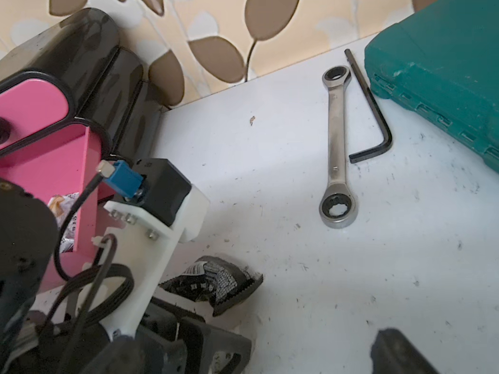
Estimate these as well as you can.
**Question:** What lateral direction in this image must the wrench near (340, 204) travel to become aligned with the gripper?
**Answer:** Left.

**Question:** Going by the photo, to move the drawer near (32, 104) to where the wrench near (340, 204) is, would you go right or left?
**Answer:** Right.

**Question:** The drawer near (32, 104) stays where it is. Does the wrench near (340, 204) need to move up or down in the image to get there?
**Answer:** Up.

